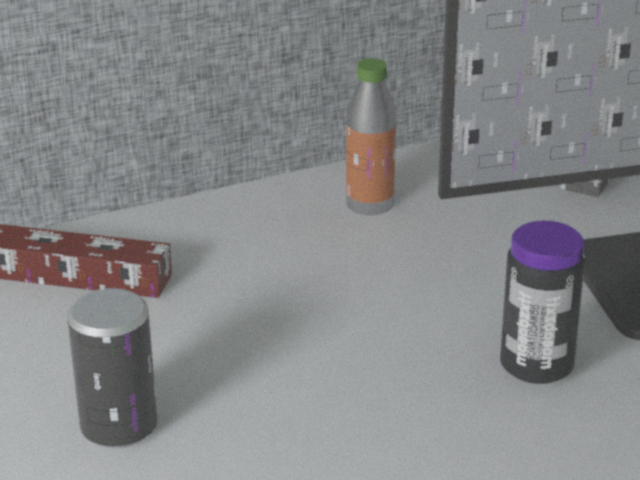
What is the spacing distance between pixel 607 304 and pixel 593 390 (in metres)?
0.12

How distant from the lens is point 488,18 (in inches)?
50.27

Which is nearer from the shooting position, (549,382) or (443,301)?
(549,382)

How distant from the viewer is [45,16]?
1.74 metres

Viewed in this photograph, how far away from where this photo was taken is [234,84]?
1.89m

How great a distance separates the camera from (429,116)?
6.684 feet

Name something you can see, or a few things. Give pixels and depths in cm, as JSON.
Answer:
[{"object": "can", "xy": [113, 367], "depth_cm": 122.6}, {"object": "bottle", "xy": [370, 141], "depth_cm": 154.6}]

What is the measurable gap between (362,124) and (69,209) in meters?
0.49

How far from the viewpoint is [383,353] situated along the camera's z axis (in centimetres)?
138.6

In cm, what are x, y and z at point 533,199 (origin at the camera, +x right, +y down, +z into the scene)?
(22.7, -4.3, 161.8)

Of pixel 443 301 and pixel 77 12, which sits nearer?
pixel 443 301

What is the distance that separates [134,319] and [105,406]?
3.20 inches

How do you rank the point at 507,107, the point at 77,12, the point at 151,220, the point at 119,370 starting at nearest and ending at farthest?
the point at 119,370
the point at 507,107
the point at 151,220
the point at 77,12

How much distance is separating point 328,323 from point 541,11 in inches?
13.95

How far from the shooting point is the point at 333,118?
1.97 meters

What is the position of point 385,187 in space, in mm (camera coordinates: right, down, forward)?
(68, -54, 1580)

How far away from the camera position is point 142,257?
145.6 cm

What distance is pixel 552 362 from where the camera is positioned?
132.7cm
